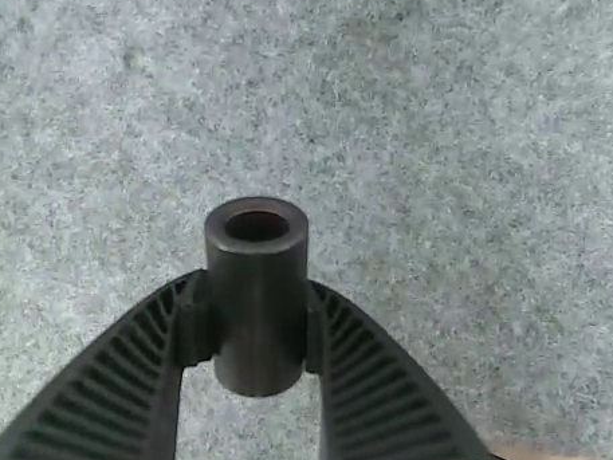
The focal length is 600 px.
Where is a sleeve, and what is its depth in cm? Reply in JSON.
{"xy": [255, 262], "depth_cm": 11.0}
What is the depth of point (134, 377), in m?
0.097
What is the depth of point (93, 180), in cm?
24.8
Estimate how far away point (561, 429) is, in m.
0.217
